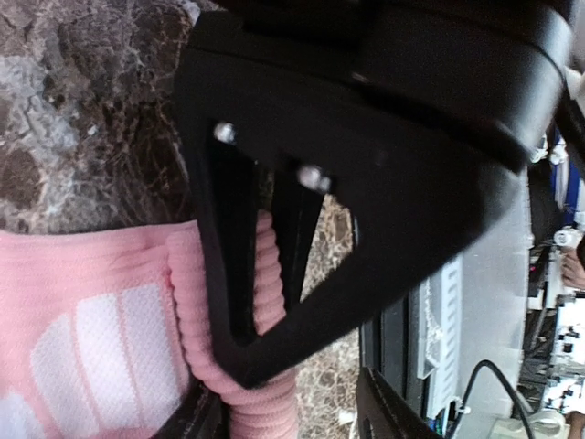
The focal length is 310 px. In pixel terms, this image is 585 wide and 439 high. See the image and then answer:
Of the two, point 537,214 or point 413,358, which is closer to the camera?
point 413,358

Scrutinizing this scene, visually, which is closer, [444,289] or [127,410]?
[127,410]

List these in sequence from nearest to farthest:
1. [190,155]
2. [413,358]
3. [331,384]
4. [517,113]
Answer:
[517,113] < [190,155] < [331,384] < [413,358]

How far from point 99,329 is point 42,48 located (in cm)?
8.5

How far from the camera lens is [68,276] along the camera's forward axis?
0.07m

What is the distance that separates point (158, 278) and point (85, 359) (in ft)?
0.11

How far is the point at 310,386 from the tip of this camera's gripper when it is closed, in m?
0.04

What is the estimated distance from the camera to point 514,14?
2.0 cm

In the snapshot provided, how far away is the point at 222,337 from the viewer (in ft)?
0.26

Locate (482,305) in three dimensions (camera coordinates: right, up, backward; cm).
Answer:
(19.4, -8.4, -26.0)

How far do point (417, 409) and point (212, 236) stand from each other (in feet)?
0.69

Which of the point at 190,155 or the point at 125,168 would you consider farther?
the point at 125,168

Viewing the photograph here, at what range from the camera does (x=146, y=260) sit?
0.275 ft

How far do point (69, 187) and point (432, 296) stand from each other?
0.20 m

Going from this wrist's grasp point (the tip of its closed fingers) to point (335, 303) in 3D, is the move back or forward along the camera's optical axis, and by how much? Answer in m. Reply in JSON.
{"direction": "back", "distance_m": 0.045}

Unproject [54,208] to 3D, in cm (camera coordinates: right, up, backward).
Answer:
(-6.3, 0.3, -7.0)

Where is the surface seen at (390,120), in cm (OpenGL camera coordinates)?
(1.2, 1.1, -3.2)

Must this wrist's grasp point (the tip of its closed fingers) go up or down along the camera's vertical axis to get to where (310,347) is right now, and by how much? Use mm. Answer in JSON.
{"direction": "up", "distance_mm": 30}

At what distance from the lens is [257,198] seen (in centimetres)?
7.6

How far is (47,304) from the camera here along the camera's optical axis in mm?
65

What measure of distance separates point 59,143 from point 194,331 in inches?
2.63

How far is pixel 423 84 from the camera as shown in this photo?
0.087ft

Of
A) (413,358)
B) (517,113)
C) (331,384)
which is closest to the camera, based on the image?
(517,113)

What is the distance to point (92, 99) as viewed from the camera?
0.251ft

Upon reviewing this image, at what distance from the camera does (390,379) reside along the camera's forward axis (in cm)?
16.2

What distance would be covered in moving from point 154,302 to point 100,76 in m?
0.07

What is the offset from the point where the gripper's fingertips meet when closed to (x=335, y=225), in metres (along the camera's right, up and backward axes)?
(0.019, 0.052, -0.043)
